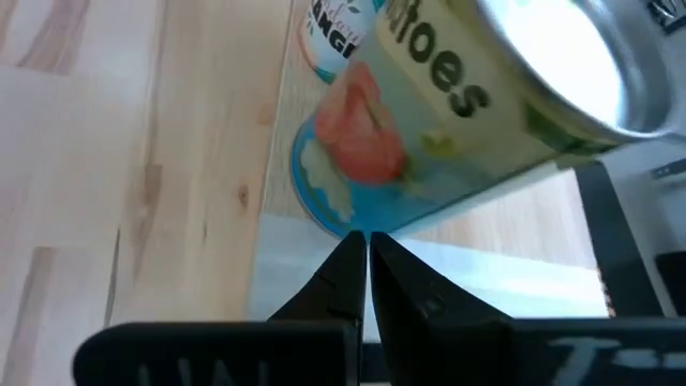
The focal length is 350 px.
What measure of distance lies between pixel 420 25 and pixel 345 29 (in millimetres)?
75

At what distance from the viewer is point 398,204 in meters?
0.106

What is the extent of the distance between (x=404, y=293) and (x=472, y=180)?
35mm

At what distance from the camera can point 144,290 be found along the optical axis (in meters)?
0.233

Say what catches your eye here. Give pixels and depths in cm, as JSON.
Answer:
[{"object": "shelf", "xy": [504, 286], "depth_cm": 16.8}, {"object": "tomato can", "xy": [471, 118], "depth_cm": 7.3}]

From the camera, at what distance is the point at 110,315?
8.69 inches

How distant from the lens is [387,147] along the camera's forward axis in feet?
0.308

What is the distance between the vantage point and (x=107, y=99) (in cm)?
26.5

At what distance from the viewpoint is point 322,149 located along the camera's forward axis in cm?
11.8

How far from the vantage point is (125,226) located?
24.1 centimetres

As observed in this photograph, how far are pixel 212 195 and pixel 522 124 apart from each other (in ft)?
0.806

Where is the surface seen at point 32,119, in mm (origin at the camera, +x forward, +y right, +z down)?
(240, -213, -51)

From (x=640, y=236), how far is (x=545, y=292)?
243.9 cm

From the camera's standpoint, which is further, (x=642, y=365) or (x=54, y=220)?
(x=54, y=220)

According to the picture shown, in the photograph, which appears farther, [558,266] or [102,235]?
[102,235]

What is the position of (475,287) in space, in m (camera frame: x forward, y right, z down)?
(0.161, 0.063, 0.044)

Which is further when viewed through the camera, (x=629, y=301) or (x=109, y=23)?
(x=629, y=301)

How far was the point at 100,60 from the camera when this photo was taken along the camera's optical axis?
273 millimetres
